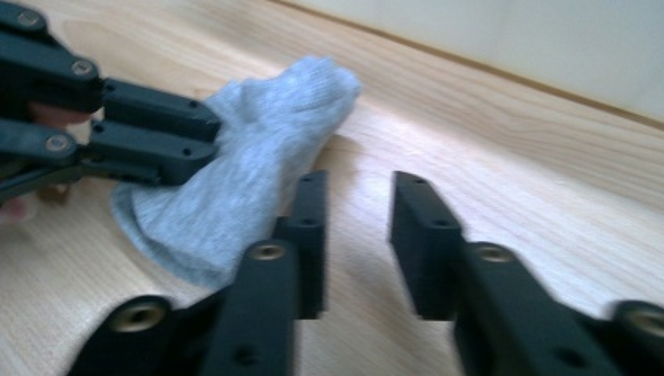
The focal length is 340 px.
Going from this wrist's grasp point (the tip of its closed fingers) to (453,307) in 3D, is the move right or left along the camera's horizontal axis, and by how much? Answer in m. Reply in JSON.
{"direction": "right", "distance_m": 0.018}

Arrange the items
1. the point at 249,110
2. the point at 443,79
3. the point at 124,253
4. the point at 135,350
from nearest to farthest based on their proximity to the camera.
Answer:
the point at 135,350, the point at 249,110, the point at 124,253, the point at 443,79

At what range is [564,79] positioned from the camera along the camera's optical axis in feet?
0.469

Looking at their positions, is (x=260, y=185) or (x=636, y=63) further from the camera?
(x=636, y=63)

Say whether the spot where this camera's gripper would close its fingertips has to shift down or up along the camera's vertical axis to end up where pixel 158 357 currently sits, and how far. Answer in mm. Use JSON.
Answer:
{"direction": "down", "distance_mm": 17}

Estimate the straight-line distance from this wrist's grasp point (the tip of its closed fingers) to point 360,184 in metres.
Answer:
0.030

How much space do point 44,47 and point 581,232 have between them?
0.195 m

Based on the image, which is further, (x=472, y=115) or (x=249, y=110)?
(x=472, y=115)

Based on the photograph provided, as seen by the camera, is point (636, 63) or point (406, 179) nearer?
point (406, 179)

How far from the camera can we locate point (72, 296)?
0.130 m

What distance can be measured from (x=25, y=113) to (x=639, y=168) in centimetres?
23.1

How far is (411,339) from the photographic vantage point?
11.1 centimetres

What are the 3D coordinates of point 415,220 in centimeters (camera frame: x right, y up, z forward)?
(1.9, -0.7, 7.7)

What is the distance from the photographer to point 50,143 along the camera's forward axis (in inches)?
3.86

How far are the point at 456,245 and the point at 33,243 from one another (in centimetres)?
17.0

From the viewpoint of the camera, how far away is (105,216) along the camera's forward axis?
147mm

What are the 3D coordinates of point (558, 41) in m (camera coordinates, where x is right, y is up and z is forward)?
(0.089, 0.057, 0.132)

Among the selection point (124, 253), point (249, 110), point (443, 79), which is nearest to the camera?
point (249, 110)

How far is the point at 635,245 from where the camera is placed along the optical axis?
0.118 metres

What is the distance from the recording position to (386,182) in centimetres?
14.0

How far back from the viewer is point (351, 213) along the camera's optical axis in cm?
13.5

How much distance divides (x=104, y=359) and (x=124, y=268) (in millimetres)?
101

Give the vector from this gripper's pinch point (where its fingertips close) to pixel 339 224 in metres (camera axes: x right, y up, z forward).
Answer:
(-0.006, -0.008, 0.021)

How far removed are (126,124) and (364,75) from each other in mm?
108

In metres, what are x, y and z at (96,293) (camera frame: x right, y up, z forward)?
(-0.091, -0.041, 0.130)

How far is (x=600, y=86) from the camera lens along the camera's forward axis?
13.7 cm
